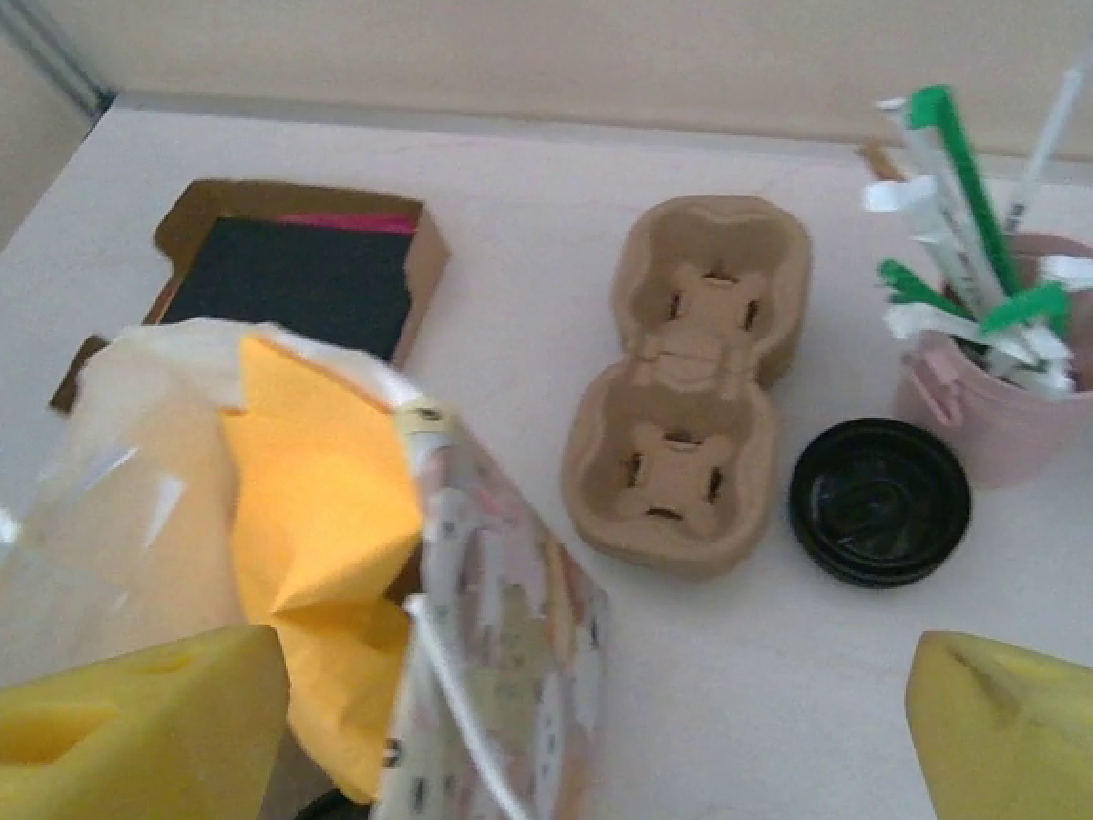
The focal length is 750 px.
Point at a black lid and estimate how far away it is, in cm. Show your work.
Pixel: (878, 500)
Edges: (788, 503), (969, 503)
Size in the image = 969 − 788 = 181 px
Physical size ≈ 9.0 cm
Depth = focal length × physical size ÷ size in the image = 750 × 9.0 ÷ 181 = 37.3 cm
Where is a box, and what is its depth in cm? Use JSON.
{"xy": [296, 275], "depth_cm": 56.6}
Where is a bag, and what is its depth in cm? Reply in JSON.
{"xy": [494, 685], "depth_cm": 21.6}
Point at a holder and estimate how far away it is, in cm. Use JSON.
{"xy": [691, 384], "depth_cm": 39.9}
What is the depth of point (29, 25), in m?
0.70
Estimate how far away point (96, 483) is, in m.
0.22
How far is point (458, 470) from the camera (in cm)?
20.5
